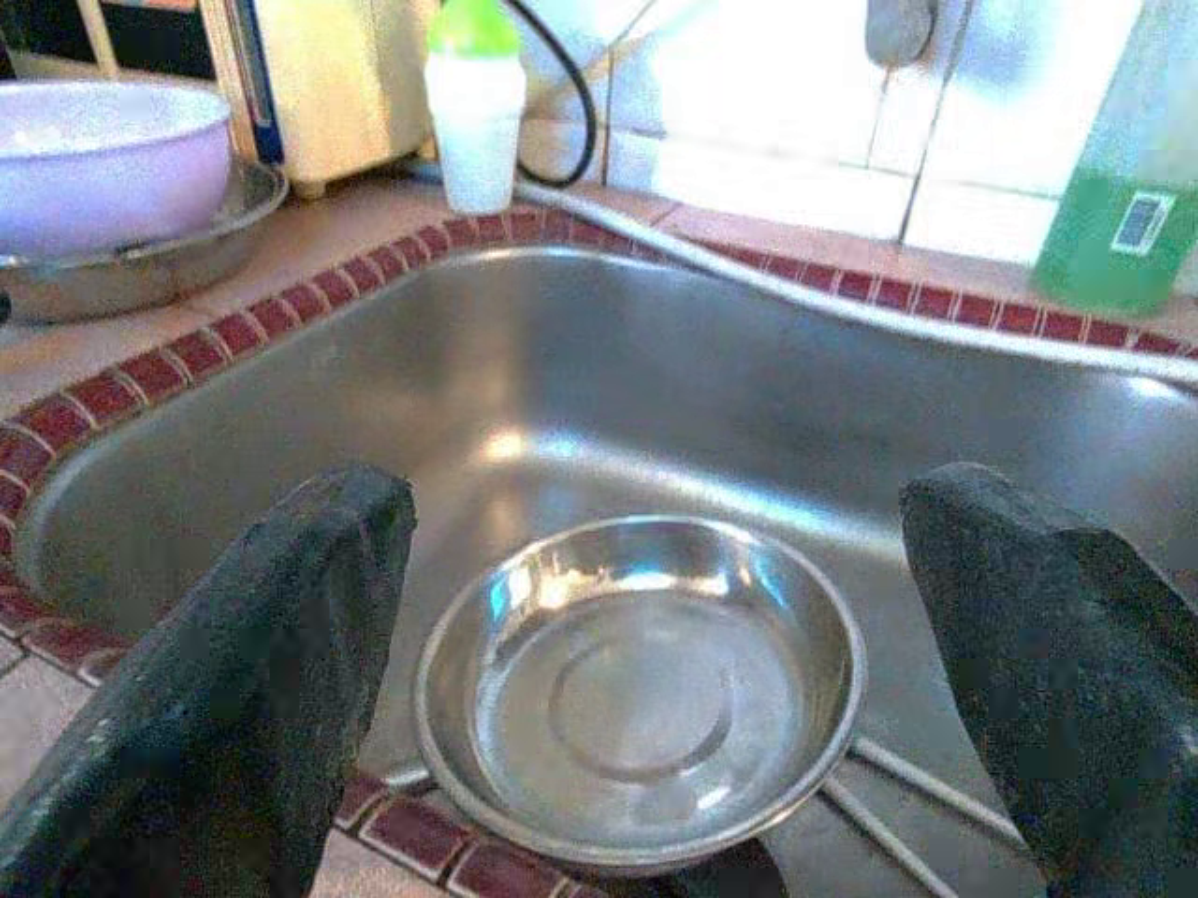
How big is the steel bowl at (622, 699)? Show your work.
Physical size ≈ 16.0 cm
Endpoints: (438, 783), (841, 600)
Size in pixels = sqrt((841 - 438)^2 + (783 - 600)^2) = 443 px
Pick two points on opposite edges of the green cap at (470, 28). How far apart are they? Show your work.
Physical size ≈ 4.3 cm
Endpoints: (431, 28), (513, 28)
Size in pixels = 513 - 431 = 82 px
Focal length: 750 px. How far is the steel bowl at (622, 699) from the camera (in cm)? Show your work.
Depth = focal length * physical size / size in pixels = 750 * 16.0 / 443 = 27.1 cm
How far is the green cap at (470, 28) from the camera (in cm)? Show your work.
Depth = focal length * physical size / size in pixels = 750 * 4.3 / 82 = 39.3 cm
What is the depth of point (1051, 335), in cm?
35.6
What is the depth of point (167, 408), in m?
0.284
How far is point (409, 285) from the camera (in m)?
0.394
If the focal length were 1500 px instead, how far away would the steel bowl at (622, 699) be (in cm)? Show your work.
Depth = focal length * physical size / size in pixels = 1500 * 16.0 / 443 = 54.2 cm
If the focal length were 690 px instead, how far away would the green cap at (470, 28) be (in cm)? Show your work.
Depth = focal length * physical size / size in pixels = 690 * 4.3 / 82 = 36.2 cm
